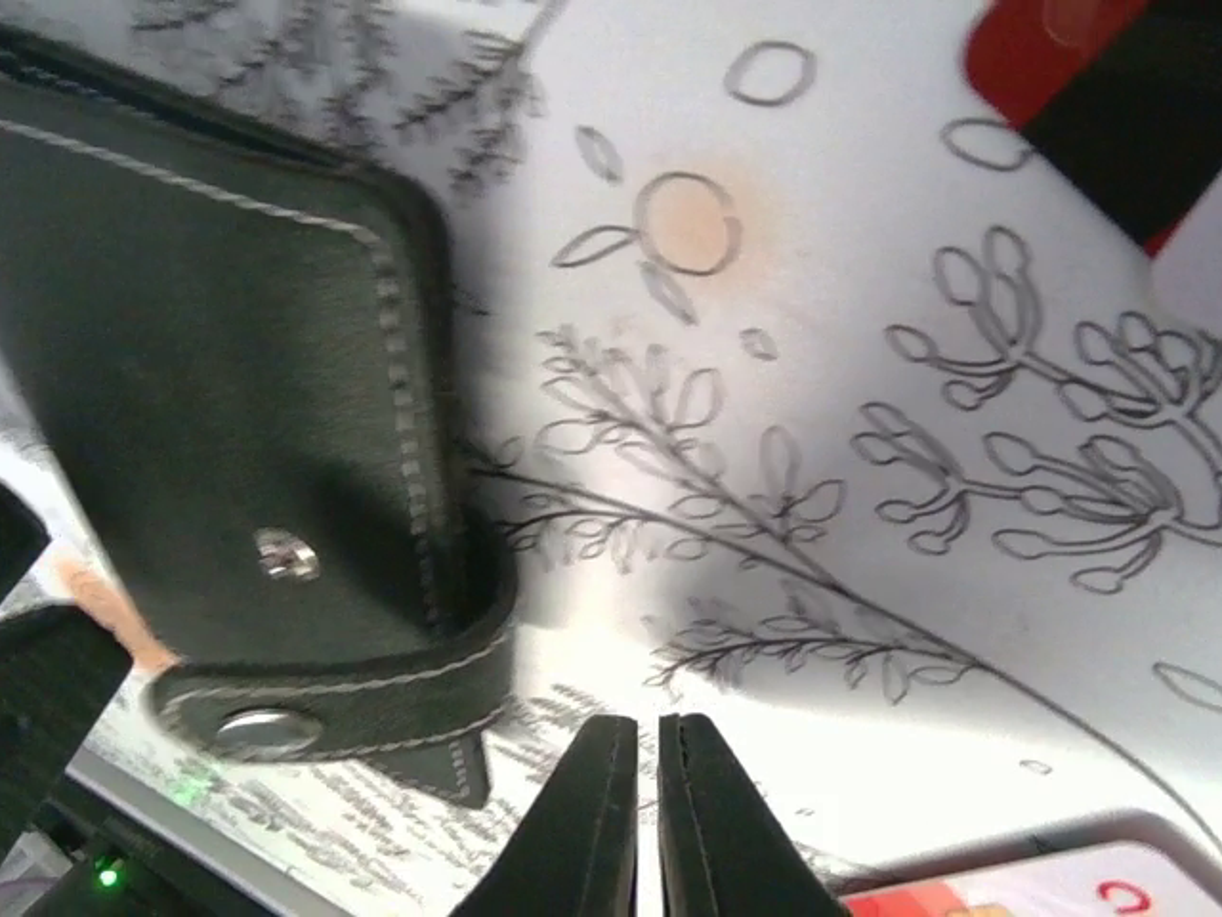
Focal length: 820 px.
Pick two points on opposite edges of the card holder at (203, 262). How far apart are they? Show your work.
True span: about 11.0 cm
Edges: (109, 64), (456, 802)
Span in pixels = sqrt((456 - 109)^2 + (802 - 64)^2) = 816 px
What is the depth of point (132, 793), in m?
0.324
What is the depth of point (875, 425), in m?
0.070
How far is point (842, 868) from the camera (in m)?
0.111
